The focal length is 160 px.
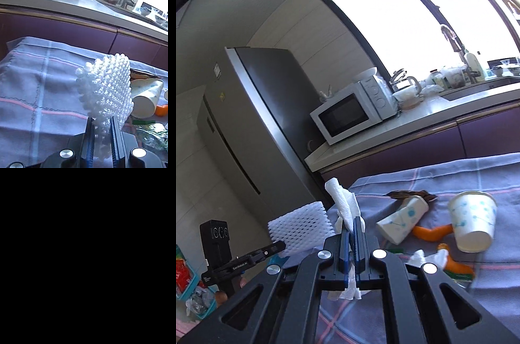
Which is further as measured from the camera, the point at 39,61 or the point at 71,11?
the point at 71,11

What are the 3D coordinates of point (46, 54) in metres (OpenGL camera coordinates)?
(-0.087, 0.067, -0.372)

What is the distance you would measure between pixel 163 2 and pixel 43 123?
6.112 feet

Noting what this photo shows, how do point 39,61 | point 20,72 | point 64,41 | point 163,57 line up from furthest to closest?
point 163,57 > point 64,41 > point 39,61 > point 20,72

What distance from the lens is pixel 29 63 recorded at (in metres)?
0.325

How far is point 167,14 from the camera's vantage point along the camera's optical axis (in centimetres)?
157.1

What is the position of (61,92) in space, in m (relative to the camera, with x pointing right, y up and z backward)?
(-0.040, -0.016, -0.290)

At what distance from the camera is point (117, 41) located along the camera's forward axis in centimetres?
76.4

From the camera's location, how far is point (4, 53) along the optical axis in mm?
610

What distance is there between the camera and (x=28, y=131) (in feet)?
0.667

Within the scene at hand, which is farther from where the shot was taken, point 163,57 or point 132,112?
point 163,57

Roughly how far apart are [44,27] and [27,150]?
0.524 meters

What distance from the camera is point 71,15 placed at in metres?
0.623

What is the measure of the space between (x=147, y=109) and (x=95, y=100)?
8.05 inches

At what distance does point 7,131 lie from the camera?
19.1 centimetres

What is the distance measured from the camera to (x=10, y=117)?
0.209 meters

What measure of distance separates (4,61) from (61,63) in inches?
5.01

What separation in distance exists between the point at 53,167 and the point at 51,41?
0.405 m

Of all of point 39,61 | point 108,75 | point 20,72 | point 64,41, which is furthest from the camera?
point 64,41

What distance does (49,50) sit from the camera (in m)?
0.390

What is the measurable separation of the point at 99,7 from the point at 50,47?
0.482 meters

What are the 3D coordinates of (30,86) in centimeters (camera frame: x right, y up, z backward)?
(-9.3, -0.4, -27.3)

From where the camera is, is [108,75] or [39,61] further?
[39,61]
